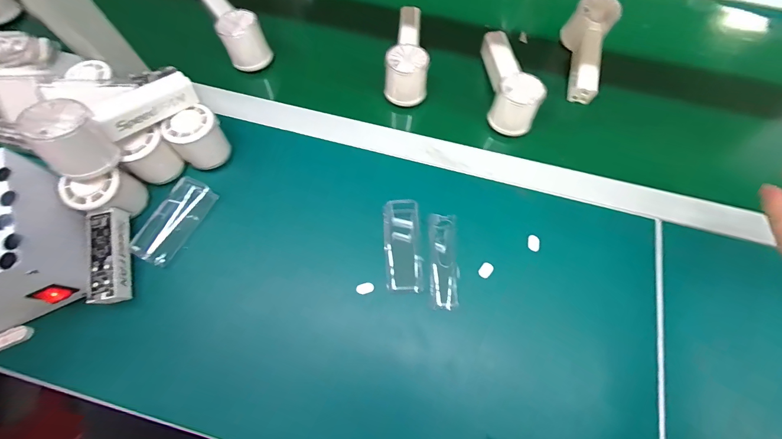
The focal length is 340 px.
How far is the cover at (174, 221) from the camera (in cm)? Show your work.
Opposite edges: (204, 183), (143, 260)
True size ≈ 11.2 cm
Apparent size = √((204 − 143)² + (260 − 183)²) = 98 px
Depth = focal length × true size / apparent size = 340 × 11.2 / 98 = 38.9 cm
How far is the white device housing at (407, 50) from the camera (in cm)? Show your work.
Opposite edges: (408, 6), (406, 107)
True size ≈ 14.2 cm
Apparent size = √((408 − 406)² + (107 − 6)²) = 101 px
Depth = focal length × true size / apparent size = 340 × 14.2 / 101 = 47.8 cm
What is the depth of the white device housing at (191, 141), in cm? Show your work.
Opposite edges: (182, 110), (212, 169)
True size ≈ 8.0 cm
Apparent size = √((212 − 182)² + (169 − 110)²) = 66 px
Depth = focal length × true size / apparent size = 340 × 8.0 / 66 = 41.2 cm
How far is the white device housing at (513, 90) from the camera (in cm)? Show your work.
Opposite edges: (502, 31), (512, 137)
True size ≈ 14.3 cm
Apparent size = √((512 − 502)² + (137 − 31)²) = 106 px
Depth = focal length × true size / apparent size = 340 × 14.3 / 106 = 45.9 cm
